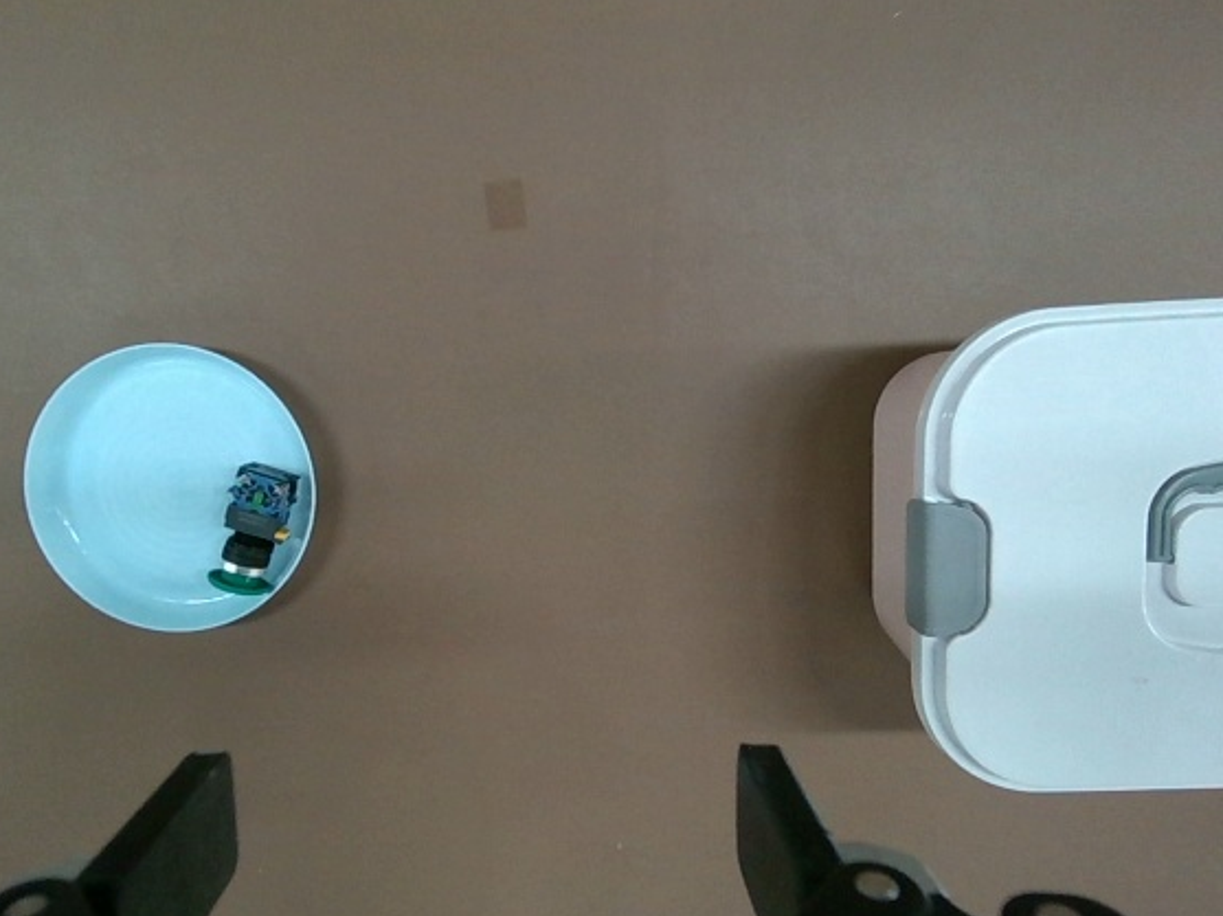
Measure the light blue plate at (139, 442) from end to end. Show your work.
Physical size ≈ 18.2 cm
Edge pixels: (25, 486), (312, 486)
Size in the image = 312 - 25 = 287 px
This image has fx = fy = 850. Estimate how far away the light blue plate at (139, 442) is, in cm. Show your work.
Distance = focal length * physical size / size in the image = 850 * 18.2 / 287 = 53.9 cm
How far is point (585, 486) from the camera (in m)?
0.550
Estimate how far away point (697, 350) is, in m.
0.538
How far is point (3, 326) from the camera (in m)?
0.540
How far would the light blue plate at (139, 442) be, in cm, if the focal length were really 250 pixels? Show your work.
Distance = focal length * physical size / size in the image = 250 * 18.2 / 287 = 15.9 cm
